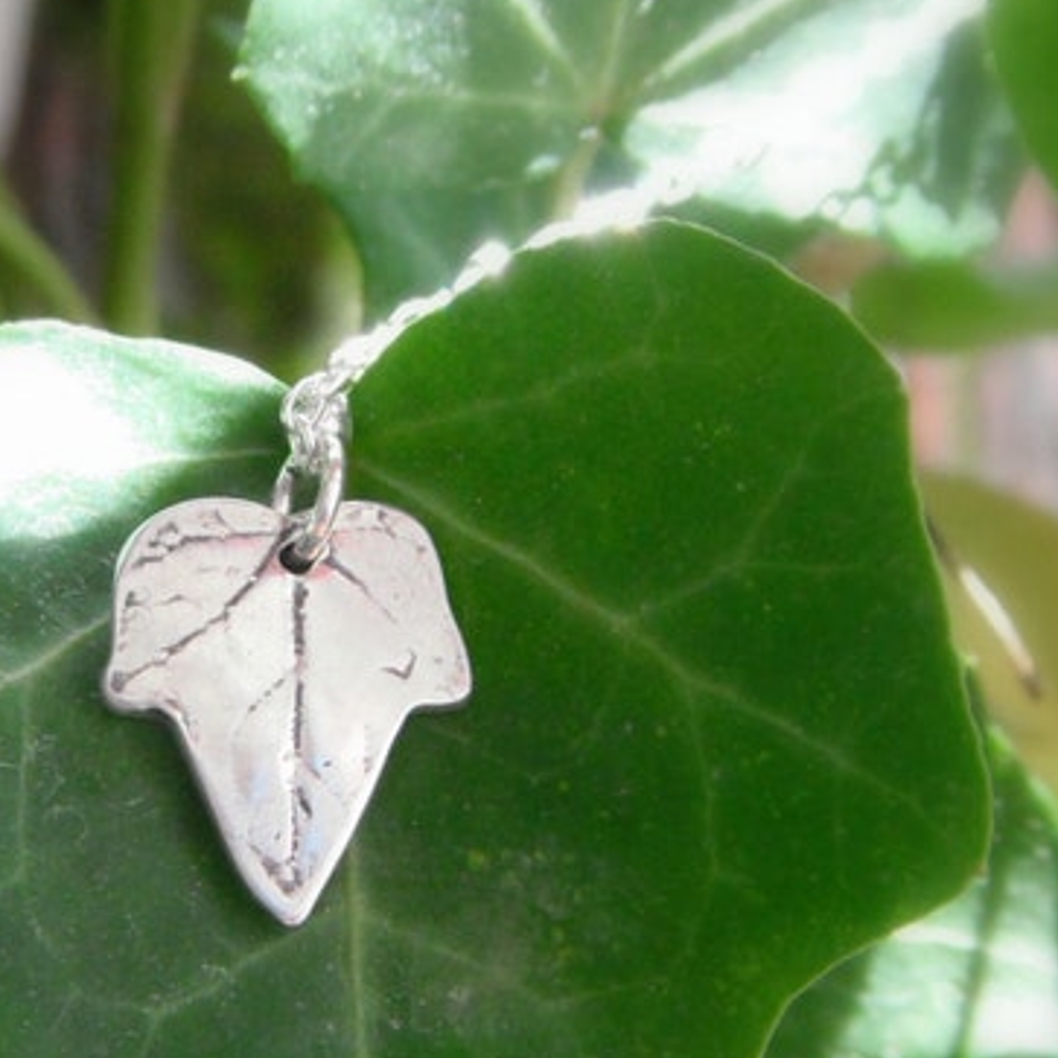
The real width of the silver leaf pendant at (284, 668) is roughly 0.6 in.
